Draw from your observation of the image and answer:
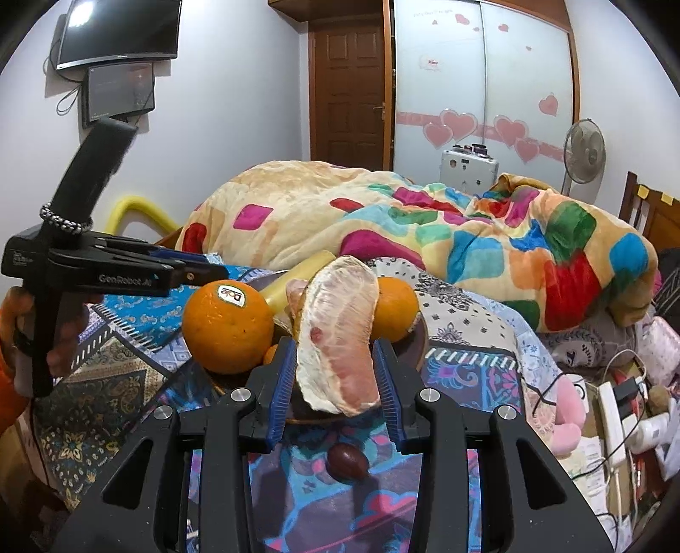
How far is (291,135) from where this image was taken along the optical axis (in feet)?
7.69

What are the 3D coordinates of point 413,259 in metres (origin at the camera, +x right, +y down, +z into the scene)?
(0.138, -0.039, 0.430)

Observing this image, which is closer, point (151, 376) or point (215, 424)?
point (215, 424)

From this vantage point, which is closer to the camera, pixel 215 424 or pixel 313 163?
pixel 215 424

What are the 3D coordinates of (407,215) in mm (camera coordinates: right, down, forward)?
(194, -171, 645)

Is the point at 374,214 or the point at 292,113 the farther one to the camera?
the point at 292,113

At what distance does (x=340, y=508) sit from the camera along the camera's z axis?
0.352 ft

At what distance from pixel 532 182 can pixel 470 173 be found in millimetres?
704

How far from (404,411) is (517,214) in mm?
814

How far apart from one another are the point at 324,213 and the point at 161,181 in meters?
1.15

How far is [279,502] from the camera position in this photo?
0.11 m

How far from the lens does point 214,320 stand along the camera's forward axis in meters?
0.15

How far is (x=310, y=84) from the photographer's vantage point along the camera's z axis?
2170mm

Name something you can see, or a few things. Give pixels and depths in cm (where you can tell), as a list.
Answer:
- pomelo wedge (340, 336): 15.2 cm
- orange sleeve (6, 397)
- dark red fruit (347, 462): 12.4 cm

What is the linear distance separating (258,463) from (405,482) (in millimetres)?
90

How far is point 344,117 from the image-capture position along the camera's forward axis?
2.26 meters

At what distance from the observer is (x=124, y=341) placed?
0.21 metres

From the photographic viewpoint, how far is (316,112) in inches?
91.70
